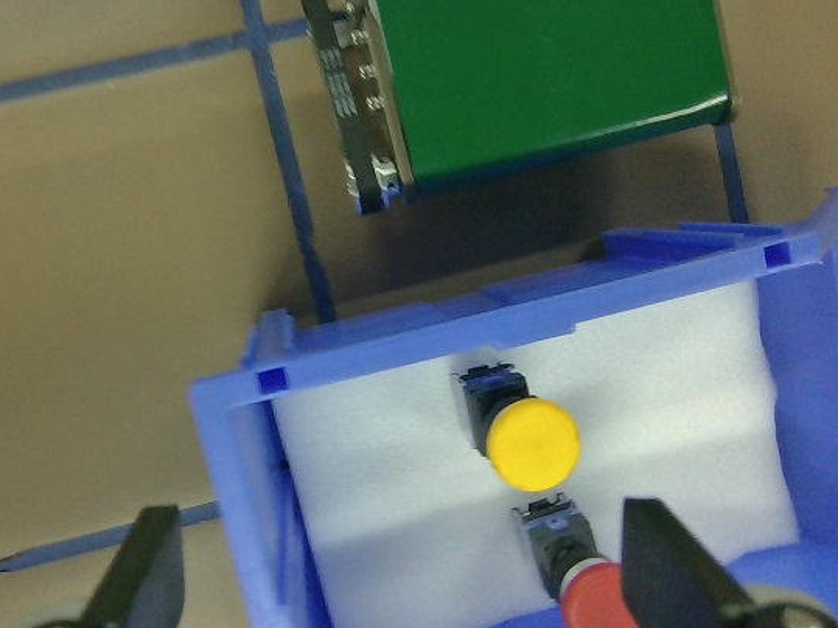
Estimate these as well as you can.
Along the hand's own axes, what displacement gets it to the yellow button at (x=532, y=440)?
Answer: Right by 6.5 cm / down by 3.2 cm / forward by 13.2 cm
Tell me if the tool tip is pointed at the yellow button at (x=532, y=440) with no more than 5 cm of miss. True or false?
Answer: False
